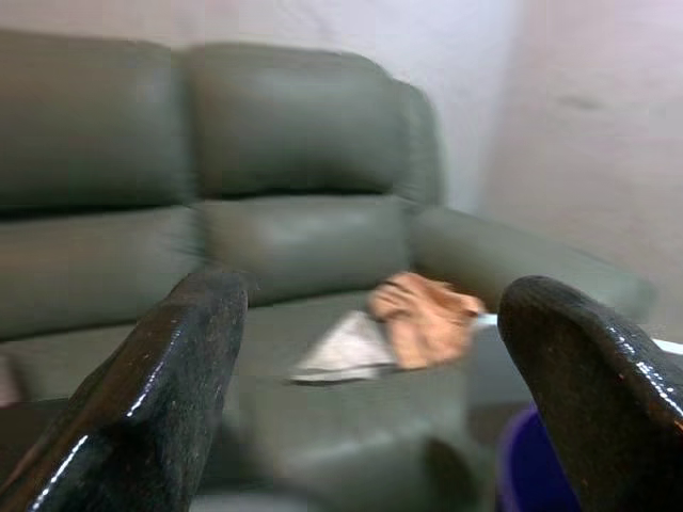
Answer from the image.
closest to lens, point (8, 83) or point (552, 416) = point (552, 416)
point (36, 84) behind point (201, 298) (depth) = 0.746 m
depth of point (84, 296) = 0.854 m
